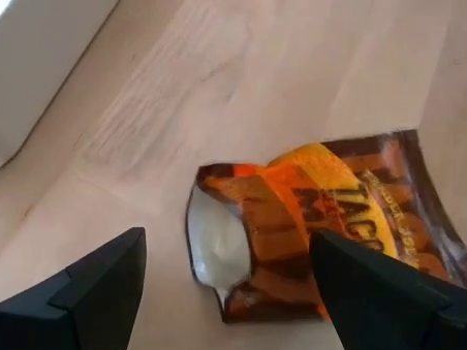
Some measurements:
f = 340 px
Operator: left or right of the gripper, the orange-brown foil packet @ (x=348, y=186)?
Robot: Right
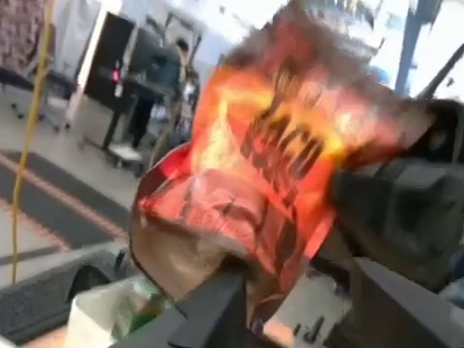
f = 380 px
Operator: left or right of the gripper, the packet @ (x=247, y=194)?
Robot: Left
